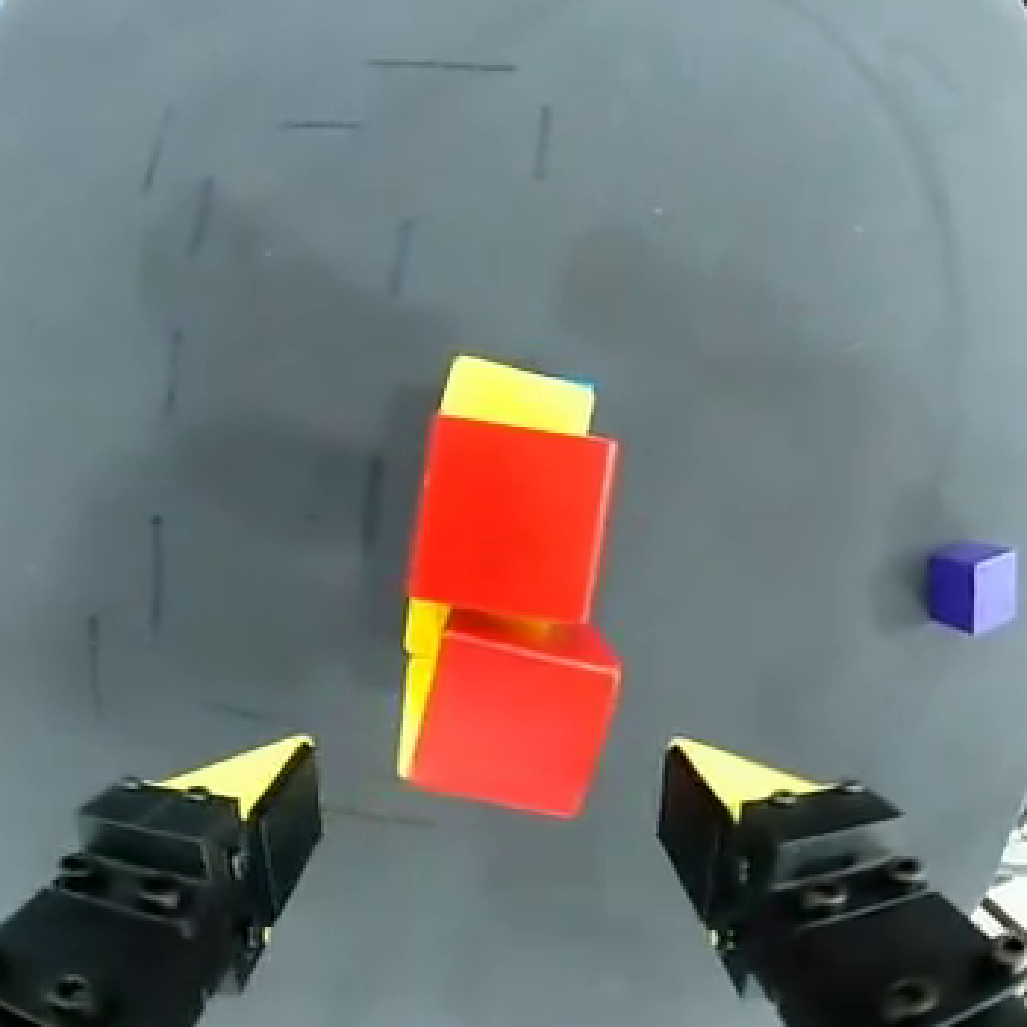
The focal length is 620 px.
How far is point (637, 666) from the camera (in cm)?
22.0
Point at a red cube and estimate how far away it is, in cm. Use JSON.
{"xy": [513, 501], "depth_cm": 9.7}
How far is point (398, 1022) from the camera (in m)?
0.230
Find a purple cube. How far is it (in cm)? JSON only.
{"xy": [972, 575], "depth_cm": 19.0}
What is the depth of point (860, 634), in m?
0.220
